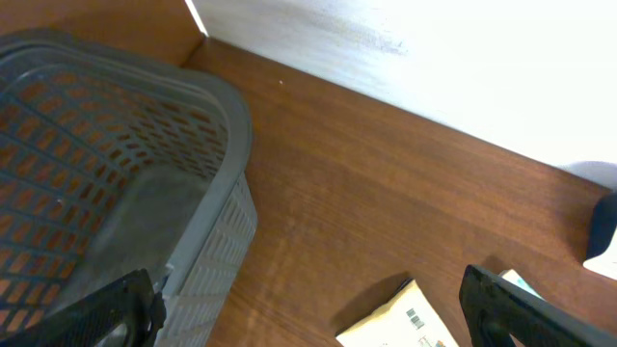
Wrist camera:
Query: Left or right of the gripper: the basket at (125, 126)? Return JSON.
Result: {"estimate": "left"}
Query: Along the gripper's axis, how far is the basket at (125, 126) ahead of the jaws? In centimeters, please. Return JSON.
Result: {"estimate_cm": 34.4}
